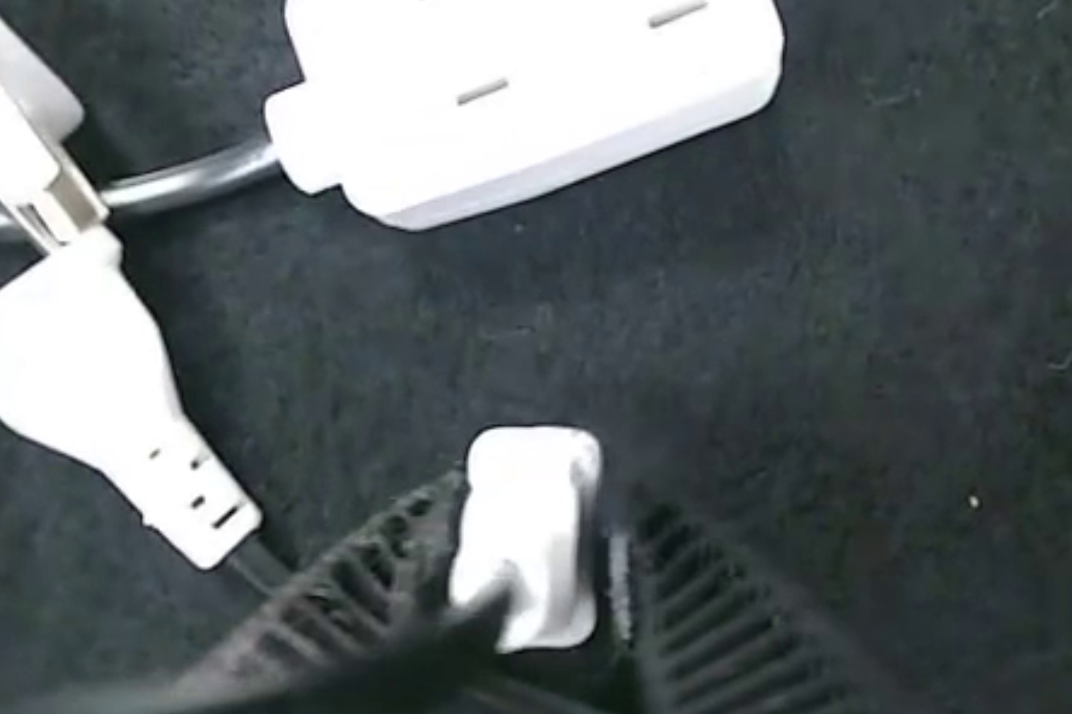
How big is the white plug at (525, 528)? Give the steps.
True size: about 2.5 cm
Edges: (522, 650), (529, 429)
Size in the image = sqrt((529 - 522)^2 + (650 - 429)^2) = 221 px
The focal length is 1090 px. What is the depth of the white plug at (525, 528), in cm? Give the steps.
Distance from the camera = focal length * true size / size in the image = 1090 * 2.5 / 221 = 12.3 cm
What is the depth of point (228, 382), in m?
0.138
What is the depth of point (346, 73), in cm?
12.3
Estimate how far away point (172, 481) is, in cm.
13.1
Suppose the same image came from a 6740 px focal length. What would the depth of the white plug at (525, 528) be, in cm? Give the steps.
Distance from the camera = focal length * true size / size in the image = 6740 * 2.5 / 221 = 76.2 cm
